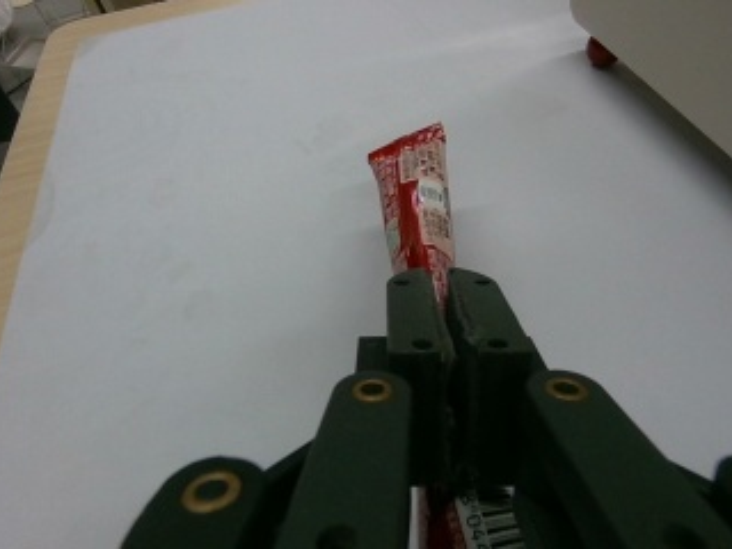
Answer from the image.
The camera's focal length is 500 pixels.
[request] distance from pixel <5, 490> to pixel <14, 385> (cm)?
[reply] 3.6
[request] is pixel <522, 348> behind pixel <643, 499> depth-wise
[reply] Yes
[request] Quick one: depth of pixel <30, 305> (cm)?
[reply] 19.1
